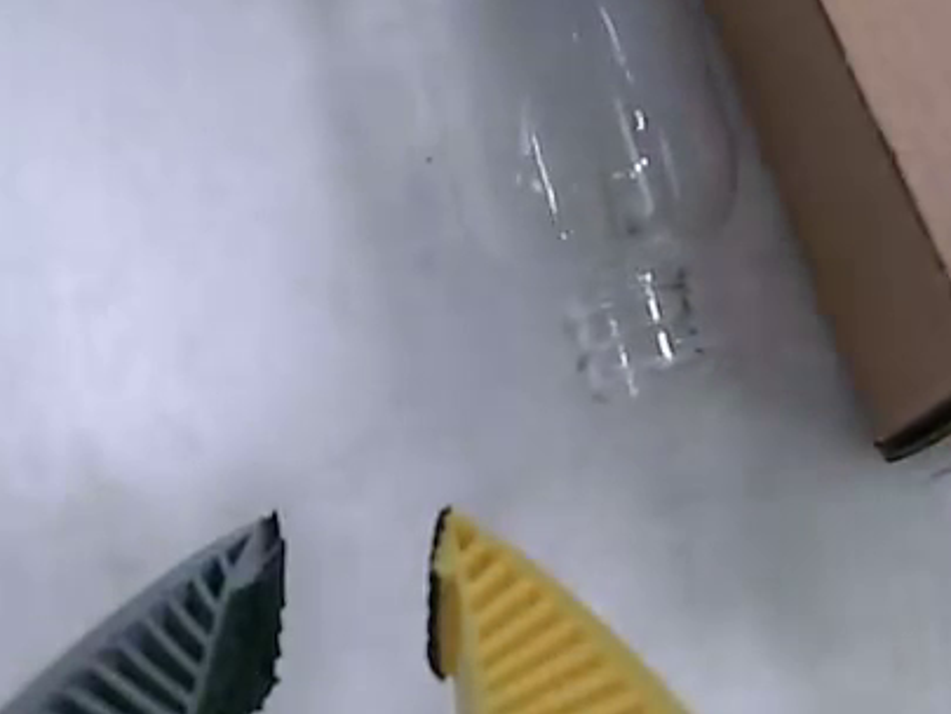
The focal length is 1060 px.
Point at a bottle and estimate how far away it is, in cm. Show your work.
Location: (592, 118)
Edge pixels: (449, 129), (714, 75)
Size in pixels = √((714 − 449)² + (129 − 75)²) = 270 px
Real size ≈ 4.9 cm
Distance from the camera = focal length × real size / size in pixels = 1060 × 4.9 / 270 = 19.2 cm
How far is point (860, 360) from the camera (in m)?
0.168
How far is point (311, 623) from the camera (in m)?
0.183
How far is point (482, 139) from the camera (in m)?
0.202
